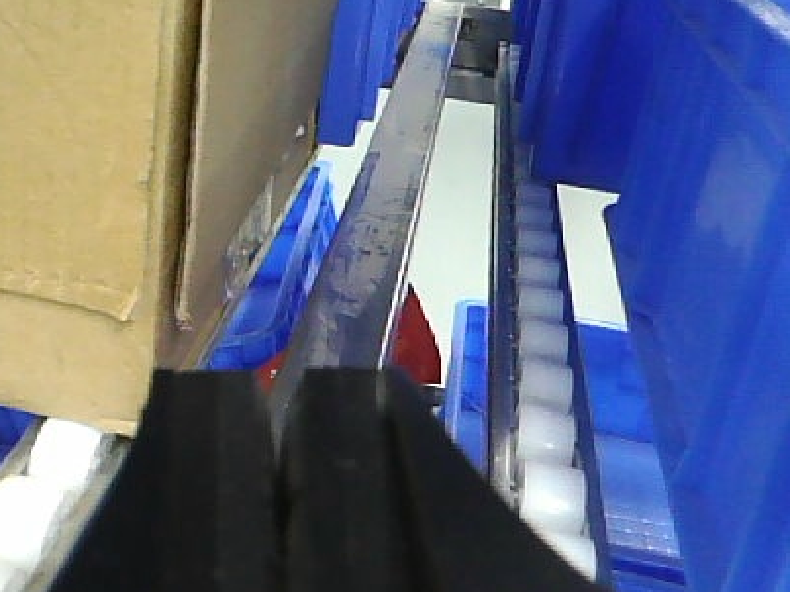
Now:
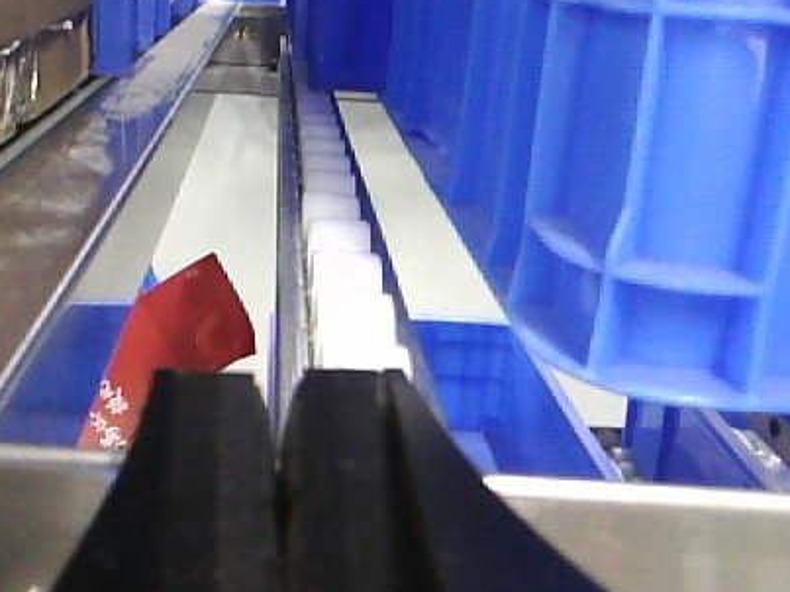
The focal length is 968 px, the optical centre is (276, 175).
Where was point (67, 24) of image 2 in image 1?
[300, 131]
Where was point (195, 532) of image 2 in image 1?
on the gripper
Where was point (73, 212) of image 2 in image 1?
hidden
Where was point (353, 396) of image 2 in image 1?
on the gripper
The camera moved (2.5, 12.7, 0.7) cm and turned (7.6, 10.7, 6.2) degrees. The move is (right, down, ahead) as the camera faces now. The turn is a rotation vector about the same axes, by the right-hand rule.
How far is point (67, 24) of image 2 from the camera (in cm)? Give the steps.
Match in image 1: (300, 131)
Lens distortion: small
With the camera's turn undone = (300, 131) rotated by (-7.6, -10.7, -6.2) degrees = (120, 268)
Disparity in y = 268 - 24 = 244 px
Pixels from centre = 268 - 175 = 93 px
Depth = (focal length × move down - pixels from centre × move ahead) / disparity = (968 × 12.7 - 93 × 0.7) / 244 = (12293.6 - 65.1) / 244 = 12228.5 / 244 = 50.1 cm
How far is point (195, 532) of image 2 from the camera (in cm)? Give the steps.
Match in image 1: it moves with the camera, so can't triangulate
Estimated depth ≈ 8.0 cm
